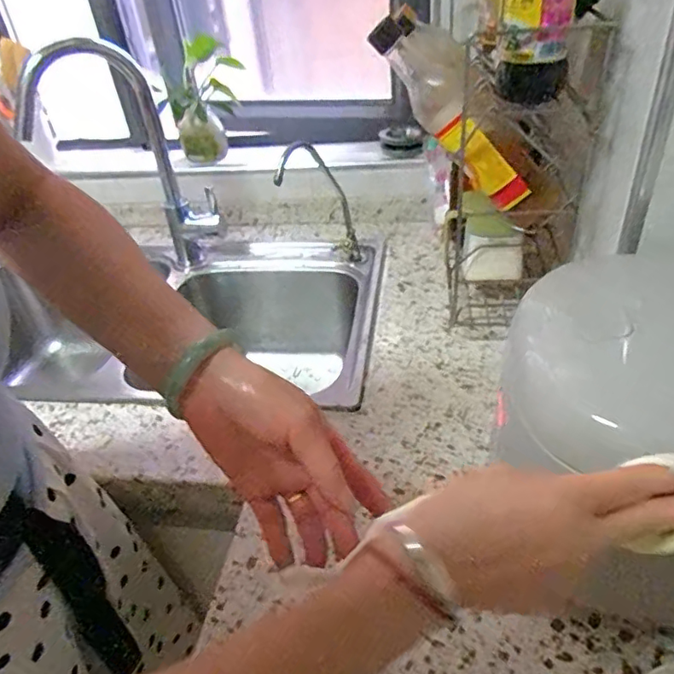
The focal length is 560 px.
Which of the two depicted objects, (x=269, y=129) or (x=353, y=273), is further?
(x=269, y=129)

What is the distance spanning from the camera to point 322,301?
2.960ft

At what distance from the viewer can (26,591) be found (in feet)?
1.287

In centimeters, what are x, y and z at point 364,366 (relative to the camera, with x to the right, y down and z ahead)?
(3.5, 3.7, 70.3)

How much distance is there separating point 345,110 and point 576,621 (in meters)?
0.901

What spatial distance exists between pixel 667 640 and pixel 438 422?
0.883ft

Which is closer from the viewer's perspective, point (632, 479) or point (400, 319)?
point (632, 479)

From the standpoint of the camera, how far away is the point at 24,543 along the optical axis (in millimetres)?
390

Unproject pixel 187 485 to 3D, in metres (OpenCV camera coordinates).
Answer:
(-0.155, 0.154, 0.580)

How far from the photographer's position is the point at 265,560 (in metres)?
0.498

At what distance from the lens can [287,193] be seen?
39.26 inches

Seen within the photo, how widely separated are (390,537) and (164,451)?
37.9 centimetres

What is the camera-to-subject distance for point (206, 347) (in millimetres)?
354

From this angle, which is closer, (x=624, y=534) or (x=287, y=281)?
(x=624, y=534)

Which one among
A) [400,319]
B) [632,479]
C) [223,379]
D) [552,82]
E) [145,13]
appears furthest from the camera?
[145,13]

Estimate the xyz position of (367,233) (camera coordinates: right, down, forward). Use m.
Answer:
(0.052, -0.179, 0.972)

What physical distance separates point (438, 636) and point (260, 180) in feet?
2.596

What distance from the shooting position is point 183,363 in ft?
1.159

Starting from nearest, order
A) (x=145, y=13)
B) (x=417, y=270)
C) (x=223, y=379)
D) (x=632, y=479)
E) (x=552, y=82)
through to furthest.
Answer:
1. (x=632, y=479)
2. (x=223, y=379)
3. (x=552, y=82)
4. (x=417, y=270)
5. (x=145, y=13)

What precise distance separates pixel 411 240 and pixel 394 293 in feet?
0.508

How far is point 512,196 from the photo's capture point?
0.609 m

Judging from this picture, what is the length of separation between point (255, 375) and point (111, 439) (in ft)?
1.196

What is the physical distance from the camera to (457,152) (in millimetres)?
589
